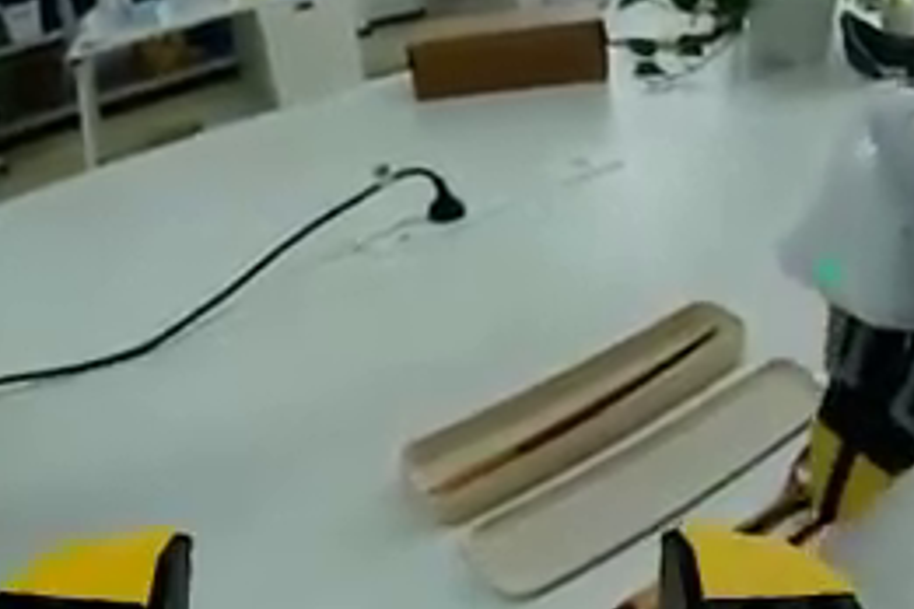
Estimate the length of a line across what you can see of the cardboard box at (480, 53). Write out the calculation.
Actual size ~ 29.7 cm
Opposite edges: (408, 61), (603, 41)
Apparent size = sqrt((603 - 408)**2 + (61 - 41)**2) = 196 px
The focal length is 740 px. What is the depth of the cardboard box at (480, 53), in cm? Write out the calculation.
Distance = focal length * actual size / apparent size = 740 * 29.7 / 196 = 112.1 cm
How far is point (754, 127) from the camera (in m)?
0.841
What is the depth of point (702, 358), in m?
0.455
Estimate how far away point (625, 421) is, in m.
0.422
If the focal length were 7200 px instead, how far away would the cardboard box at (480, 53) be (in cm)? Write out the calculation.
Distance = focal length * actual size / apparent size = 7200 * 29.7 / 196 = 1091.0 cm
